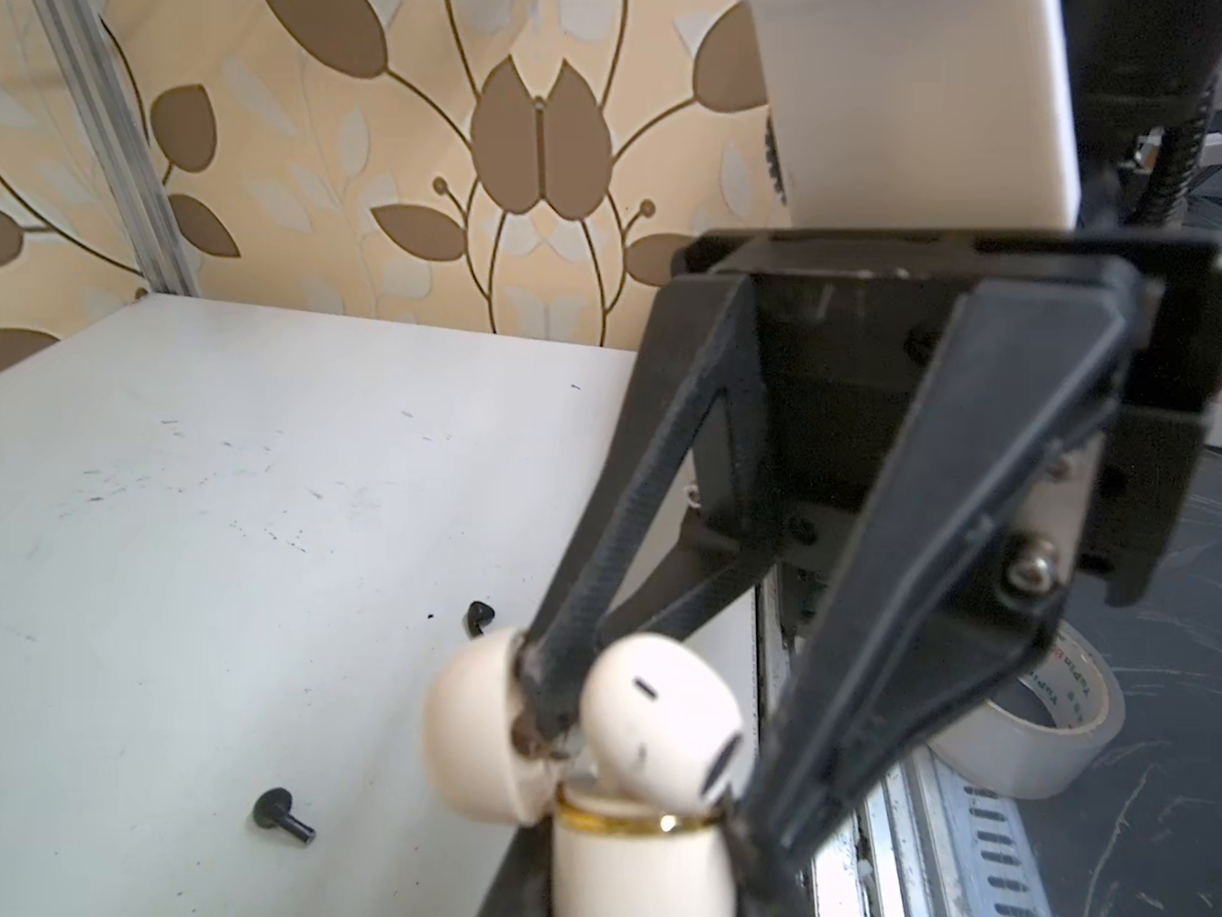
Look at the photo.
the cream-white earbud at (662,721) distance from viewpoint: 0.068 m.
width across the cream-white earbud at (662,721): 0.019 m.
